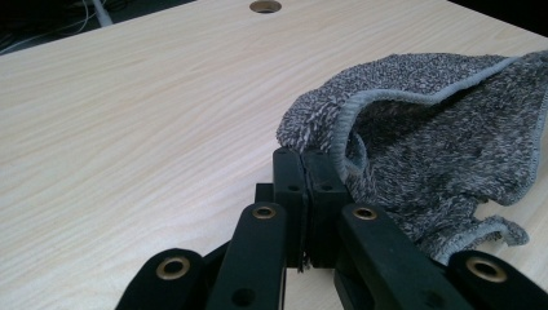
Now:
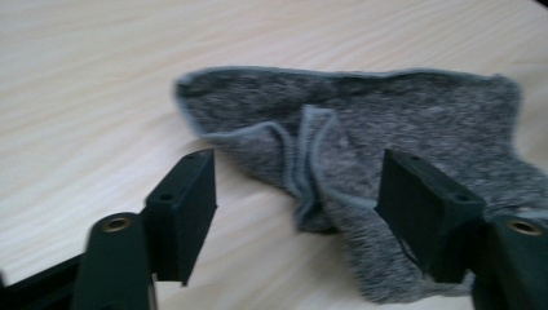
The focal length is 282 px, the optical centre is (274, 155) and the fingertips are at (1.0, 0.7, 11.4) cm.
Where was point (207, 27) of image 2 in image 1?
[197, 60]
